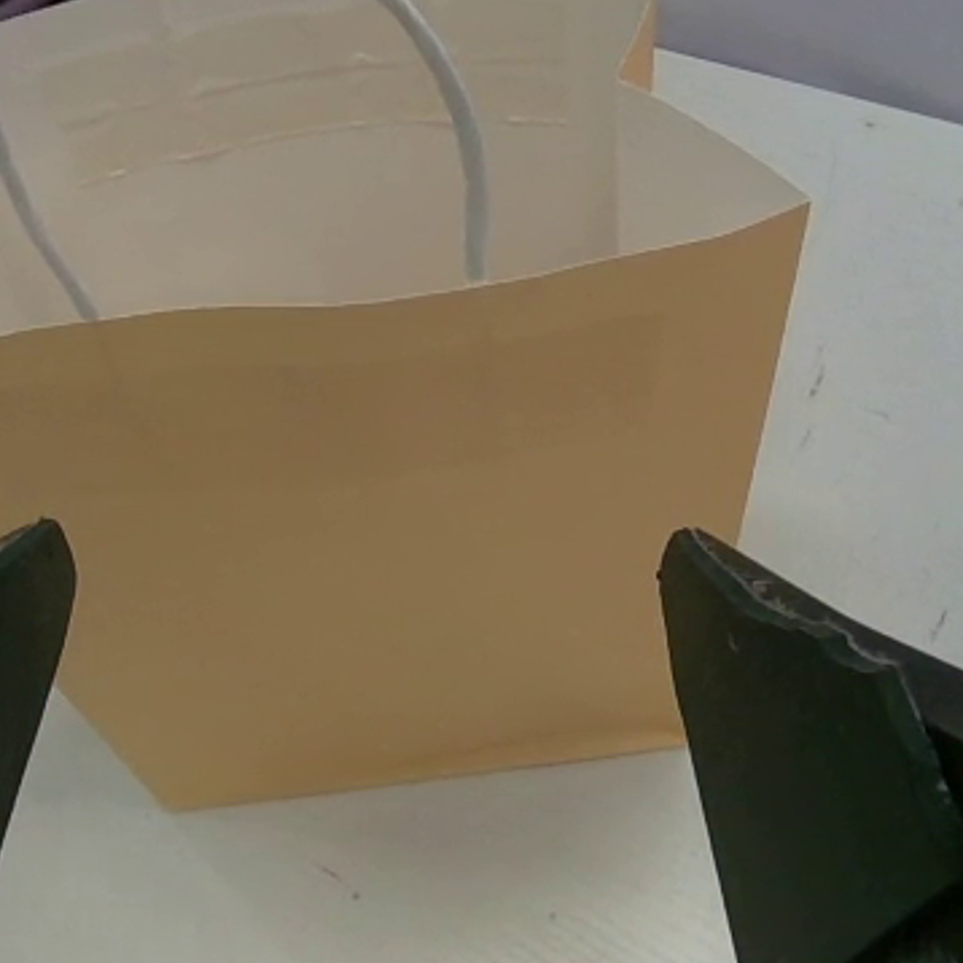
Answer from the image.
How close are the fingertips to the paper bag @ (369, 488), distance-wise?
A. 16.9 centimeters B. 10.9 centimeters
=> B
